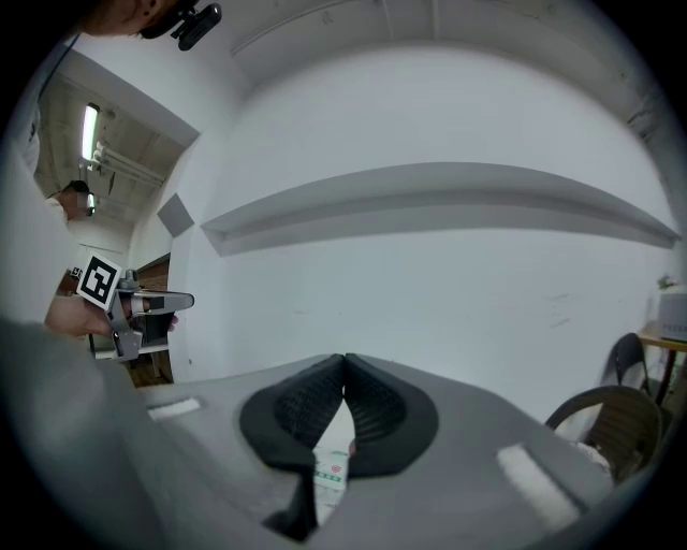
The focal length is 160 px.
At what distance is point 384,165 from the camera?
1.402 feet

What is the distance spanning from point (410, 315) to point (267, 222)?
763mm

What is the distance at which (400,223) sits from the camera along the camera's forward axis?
0.561m

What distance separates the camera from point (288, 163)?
544 mm

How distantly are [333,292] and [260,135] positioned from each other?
36.14 inches

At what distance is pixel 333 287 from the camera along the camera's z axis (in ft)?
1.997

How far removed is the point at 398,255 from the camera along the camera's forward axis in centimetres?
55.1

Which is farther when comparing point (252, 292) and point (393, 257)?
point (252, 292)

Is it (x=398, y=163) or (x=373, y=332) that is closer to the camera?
(x=398, y=163)

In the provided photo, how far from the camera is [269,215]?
711 millimetres

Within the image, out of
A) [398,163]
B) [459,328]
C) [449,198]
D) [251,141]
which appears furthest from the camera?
[251,141]

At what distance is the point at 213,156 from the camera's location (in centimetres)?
72.2

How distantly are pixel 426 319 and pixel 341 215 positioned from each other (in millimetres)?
502

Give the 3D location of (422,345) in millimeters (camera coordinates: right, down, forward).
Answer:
(262, 238, 492)

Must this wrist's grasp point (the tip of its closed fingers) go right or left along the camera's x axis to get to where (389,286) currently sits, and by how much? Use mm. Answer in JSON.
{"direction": "right", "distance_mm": 160}

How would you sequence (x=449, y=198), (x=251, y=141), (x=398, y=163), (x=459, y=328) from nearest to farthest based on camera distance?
(x=398, y=163) < (x=459, y=328) < (x=449, y=198) < (x=251, y=141)

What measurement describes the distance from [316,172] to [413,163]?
0.317 meters

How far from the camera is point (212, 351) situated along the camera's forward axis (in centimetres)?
73.2

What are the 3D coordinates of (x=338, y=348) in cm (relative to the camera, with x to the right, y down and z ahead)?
(-2.3, 27.5, 57.5)

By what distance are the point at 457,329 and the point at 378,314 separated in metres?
0.278

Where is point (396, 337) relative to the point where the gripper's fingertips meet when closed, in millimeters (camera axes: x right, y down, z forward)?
(184, 162, 414)

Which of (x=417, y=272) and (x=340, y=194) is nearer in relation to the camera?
(x=417, y=272)

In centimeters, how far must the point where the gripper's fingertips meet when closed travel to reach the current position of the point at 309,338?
56.2

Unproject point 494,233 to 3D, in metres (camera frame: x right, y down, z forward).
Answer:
(0.540, -0.150, 0.454)

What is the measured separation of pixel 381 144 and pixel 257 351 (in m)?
1.002

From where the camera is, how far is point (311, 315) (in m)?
0.623

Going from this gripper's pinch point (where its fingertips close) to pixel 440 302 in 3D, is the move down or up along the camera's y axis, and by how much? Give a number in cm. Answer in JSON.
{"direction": "down", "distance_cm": 3.8}
